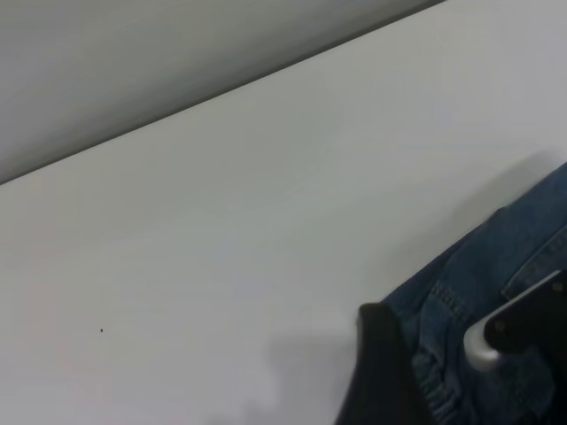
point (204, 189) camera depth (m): 0.483
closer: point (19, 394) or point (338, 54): point (19, 394)
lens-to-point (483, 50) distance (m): 0.486
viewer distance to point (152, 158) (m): 0.505
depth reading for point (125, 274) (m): 0.460
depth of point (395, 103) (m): 0.482
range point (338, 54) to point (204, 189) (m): 0.182
